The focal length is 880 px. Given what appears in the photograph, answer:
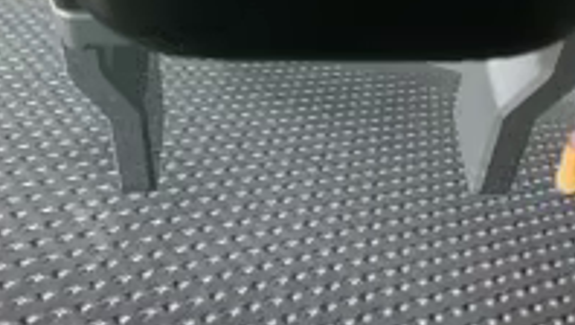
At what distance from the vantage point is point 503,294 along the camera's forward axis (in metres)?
0.544

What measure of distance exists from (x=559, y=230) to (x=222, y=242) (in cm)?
25.5

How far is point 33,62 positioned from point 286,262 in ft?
0.918

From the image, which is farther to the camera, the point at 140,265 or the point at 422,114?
the point at 422,114

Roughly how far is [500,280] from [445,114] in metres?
0.244

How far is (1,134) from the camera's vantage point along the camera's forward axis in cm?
56.1

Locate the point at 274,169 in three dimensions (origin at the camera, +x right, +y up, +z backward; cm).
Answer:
(-0.9, -0.5, -61.2)

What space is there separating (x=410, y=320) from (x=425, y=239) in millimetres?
91

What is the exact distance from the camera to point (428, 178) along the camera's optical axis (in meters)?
0.658

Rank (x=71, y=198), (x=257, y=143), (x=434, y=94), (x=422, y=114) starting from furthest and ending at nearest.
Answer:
(x=434, y=94), (x=422, y=114), (x=257, y=143), (x=71, y=198)

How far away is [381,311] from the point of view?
49.9cm

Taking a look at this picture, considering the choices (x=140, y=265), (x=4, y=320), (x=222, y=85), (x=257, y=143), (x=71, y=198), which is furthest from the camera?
(x=222, y=85)

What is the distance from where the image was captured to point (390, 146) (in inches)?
27.15

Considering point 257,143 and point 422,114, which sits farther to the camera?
point 422,114

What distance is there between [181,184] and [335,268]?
11.4cm

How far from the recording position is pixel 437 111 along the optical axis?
777 mm

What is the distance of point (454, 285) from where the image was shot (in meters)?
0.537

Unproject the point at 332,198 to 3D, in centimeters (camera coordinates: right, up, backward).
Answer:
(3.0, -2.4, -59.3)

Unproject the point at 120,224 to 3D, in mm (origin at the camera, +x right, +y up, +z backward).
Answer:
(-96, -36, -507)

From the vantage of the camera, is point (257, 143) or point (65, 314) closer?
point (65, 314)

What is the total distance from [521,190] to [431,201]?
9.3cm

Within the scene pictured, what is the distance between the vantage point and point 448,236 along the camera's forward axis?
58.9 centimetres

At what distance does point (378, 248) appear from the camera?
1.815ft
